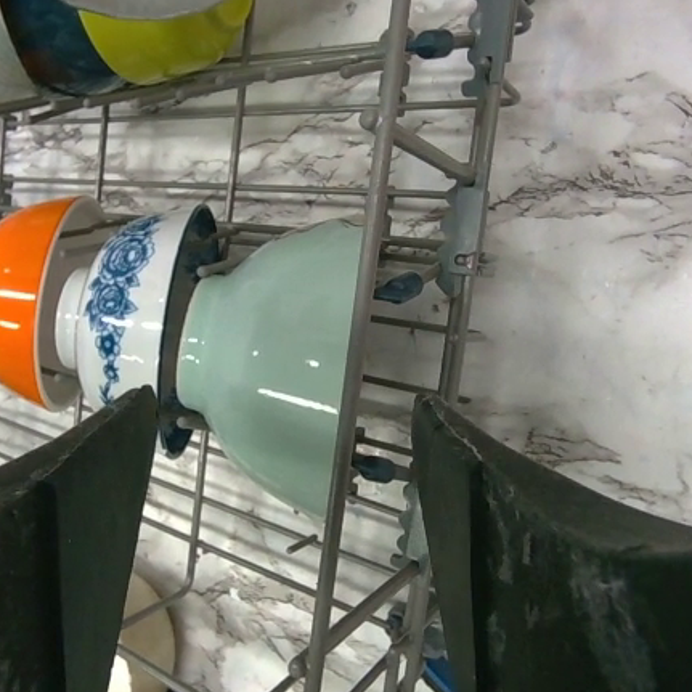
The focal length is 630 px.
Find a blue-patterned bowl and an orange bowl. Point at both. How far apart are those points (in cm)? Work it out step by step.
Blue-patterned bowl: at (63, 63), depth ~ 29.8 cm
Orange bowl: at (13, 273), depth ~ 29.3 cm
Difference in the image plane ~ 10.3 cm
Depth difference = 29.8 - 29.3 = 0.5 cm
Distance = sqrt(difference in the image plane**2 + depth difference**2) = sqrt(10.3**2 + 0.5**2) = 10.3 cm
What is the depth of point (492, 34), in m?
0.216
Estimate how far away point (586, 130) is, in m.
0.278
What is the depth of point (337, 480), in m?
0.165
